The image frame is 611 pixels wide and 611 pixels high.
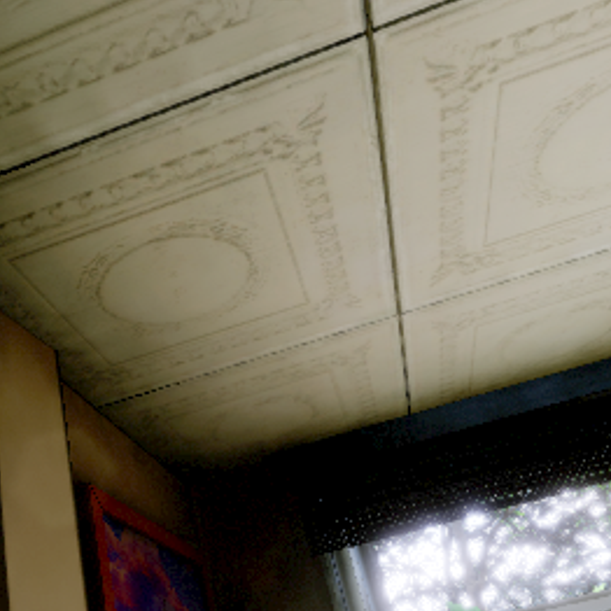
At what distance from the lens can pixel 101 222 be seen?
1.47 metres

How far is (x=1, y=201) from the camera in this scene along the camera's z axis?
1.34m

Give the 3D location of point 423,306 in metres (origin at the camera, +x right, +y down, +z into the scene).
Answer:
(0.31, 0.02, 2.15)

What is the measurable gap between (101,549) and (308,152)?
3.33 feet

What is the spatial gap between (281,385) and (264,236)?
797mm

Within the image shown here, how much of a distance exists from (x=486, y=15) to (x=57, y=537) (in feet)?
4.14

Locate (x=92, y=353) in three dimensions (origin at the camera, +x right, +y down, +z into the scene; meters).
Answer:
(-0.56, 0.13, 1.88)

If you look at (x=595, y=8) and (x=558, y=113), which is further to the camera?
(x=558, y=113)

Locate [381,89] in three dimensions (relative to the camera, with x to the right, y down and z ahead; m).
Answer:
(0.12, -0.37, 1.40)

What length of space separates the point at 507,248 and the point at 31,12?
51.6 inches

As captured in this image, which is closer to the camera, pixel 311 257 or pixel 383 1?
pixel 383 1

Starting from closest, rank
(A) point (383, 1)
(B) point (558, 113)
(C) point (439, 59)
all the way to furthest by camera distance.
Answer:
(A) point (383, 1) < (C) point (439, 59) < (B) point (558, 113)

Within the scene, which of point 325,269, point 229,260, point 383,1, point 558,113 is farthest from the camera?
point 325,269

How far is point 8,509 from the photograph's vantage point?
1.35 m

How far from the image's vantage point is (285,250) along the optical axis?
173 centimetres

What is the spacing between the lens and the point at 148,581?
198 centimetres

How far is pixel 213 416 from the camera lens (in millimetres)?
2420

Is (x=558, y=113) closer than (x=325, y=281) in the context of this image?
Yes

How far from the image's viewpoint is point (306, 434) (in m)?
2.78

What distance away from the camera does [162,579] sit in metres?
2.10

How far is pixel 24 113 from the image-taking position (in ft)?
3.93

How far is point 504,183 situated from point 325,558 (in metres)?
1.60

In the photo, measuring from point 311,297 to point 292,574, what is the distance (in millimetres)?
1324
